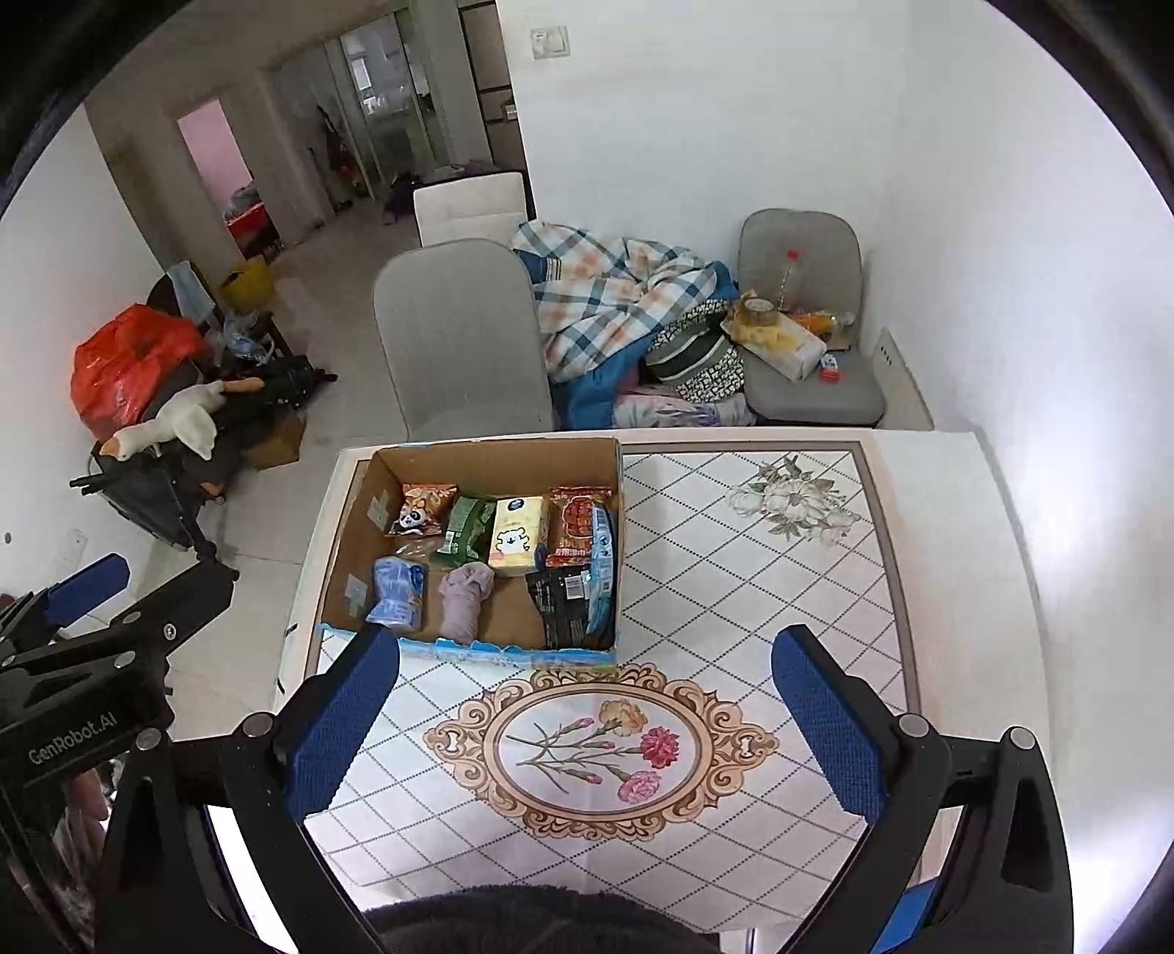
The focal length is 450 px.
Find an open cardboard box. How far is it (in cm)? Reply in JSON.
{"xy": [621, 514], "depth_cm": 45.2}
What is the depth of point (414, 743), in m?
0.449
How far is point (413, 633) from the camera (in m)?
0.510
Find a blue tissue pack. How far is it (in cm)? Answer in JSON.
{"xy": [398, 593], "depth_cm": 50.0}
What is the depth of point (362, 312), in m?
2.220
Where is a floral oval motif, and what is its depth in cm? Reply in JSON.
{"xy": [599, 742], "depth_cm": 43.7}
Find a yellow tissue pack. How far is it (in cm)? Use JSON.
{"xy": [518, 534], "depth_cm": 52.0}
